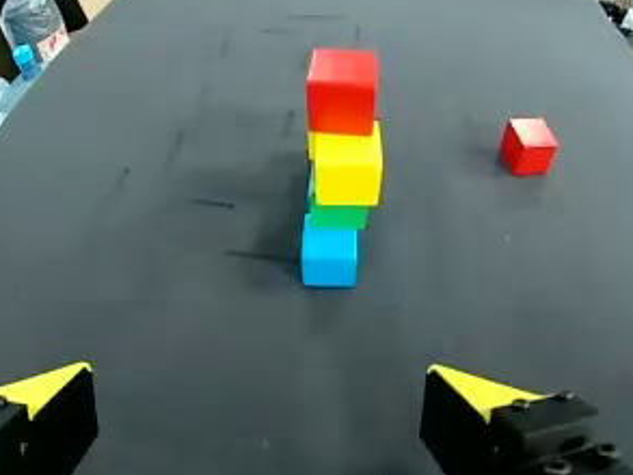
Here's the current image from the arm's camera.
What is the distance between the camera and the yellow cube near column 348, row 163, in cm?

20.2 centimeters.

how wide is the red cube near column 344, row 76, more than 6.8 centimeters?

No.

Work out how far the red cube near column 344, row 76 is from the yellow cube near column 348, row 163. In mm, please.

39 millimeters.

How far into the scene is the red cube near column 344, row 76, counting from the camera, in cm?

19.3 centimeters.

